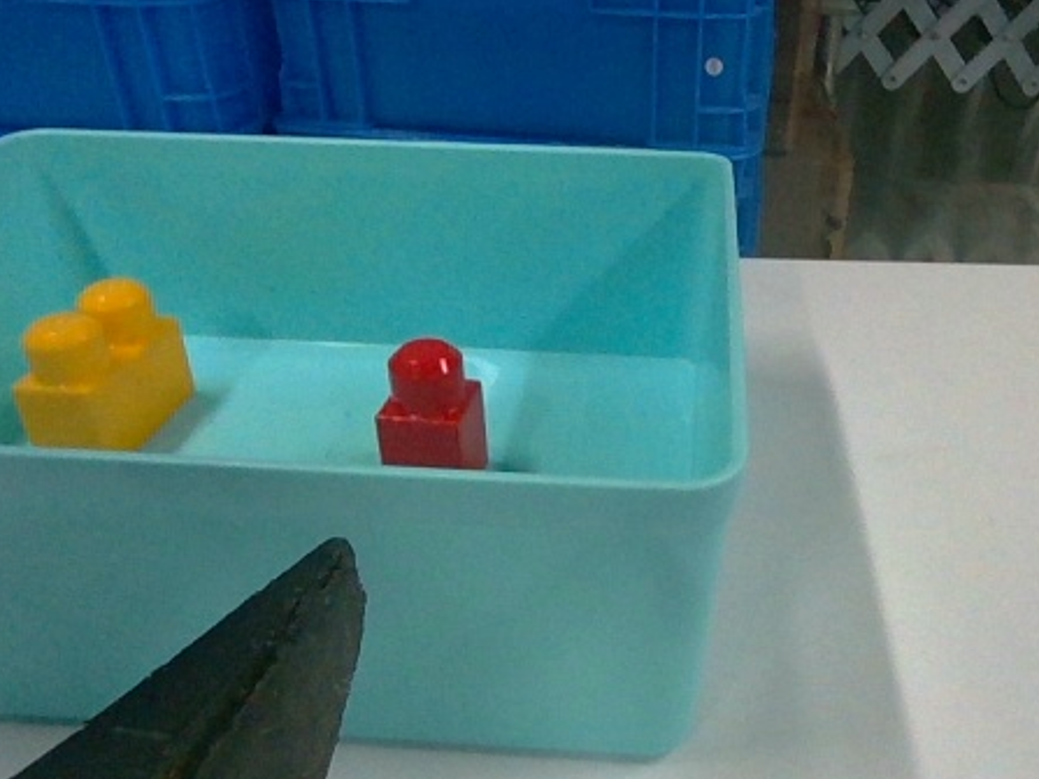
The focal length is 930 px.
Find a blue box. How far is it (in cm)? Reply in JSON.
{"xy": [600, 594], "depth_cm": 21.5}
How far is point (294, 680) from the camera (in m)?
0.08
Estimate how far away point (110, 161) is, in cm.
40.6
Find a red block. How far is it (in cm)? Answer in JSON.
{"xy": [431, 405], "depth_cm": 32.2}
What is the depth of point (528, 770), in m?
0.26
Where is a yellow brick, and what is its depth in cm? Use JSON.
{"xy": [105, 366], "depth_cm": 34.1}
